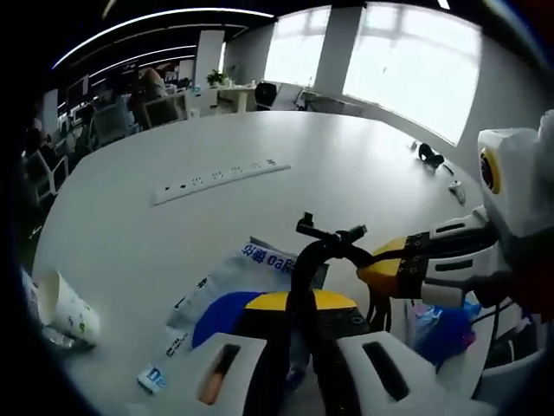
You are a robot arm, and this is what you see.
Depth of point <181, 132> from the viewer in inches? Just the number.
20.4

Depth of point <316, 84> from the viewer in inches? Just the number.
99.6

Depth of point <259, 72> from the viewer in inches? Just the number.
133.1

Depth of point <243, 74> from the viewer in inches? Just the number.
150.9

Depth of point <183, 330> from the viewer in inches? Just the number.
4.8

